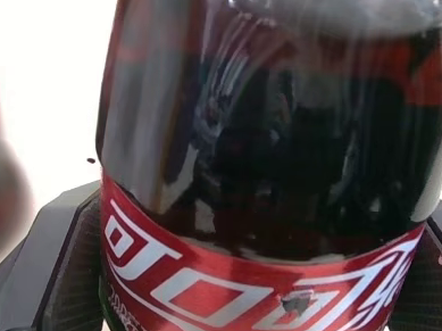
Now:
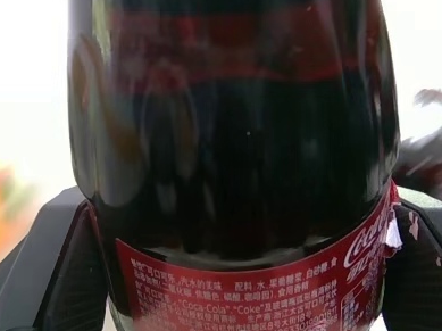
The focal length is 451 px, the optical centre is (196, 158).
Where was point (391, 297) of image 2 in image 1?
on the gripper
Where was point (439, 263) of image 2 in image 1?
on the gripper
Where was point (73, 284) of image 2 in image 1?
on the gripper
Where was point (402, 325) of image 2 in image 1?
on the gripper
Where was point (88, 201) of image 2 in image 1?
on the gripper
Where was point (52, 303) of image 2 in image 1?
on the gripper
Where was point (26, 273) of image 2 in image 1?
on the gripper
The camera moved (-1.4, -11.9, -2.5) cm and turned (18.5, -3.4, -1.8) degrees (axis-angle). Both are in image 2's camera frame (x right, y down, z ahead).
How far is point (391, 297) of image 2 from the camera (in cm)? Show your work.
Same point in image 1: it moves with the camera, so can't triangulate
Estimated depth ≈ 8.3 cm
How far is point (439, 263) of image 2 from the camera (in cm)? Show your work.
Same point in image 1: it moves with the camera, so can't triangulate
Estimated depth ≈ 6.9 cm
